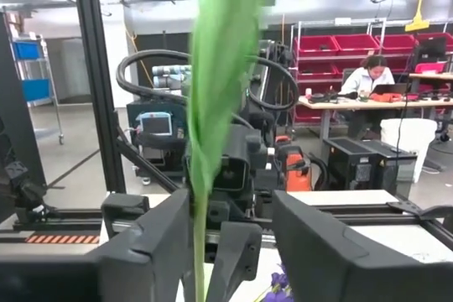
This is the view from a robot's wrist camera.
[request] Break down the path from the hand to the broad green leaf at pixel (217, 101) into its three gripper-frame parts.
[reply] left by 0.6 cm, then up by 3.7 cm, then forward by 1.4 cm
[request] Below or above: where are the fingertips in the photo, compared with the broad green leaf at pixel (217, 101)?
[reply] below
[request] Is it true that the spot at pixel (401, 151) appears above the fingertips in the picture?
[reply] yes
